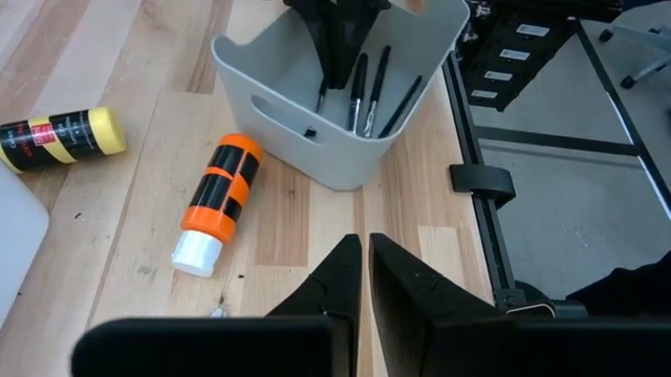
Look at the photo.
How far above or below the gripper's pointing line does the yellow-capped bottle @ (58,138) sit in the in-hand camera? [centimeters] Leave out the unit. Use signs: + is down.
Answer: -1.2
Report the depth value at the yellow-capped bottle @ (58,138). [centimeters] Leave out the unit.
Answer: 22.4
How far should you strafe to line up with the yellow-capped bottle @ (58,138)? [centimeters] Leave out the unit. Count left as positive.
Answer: 19.7
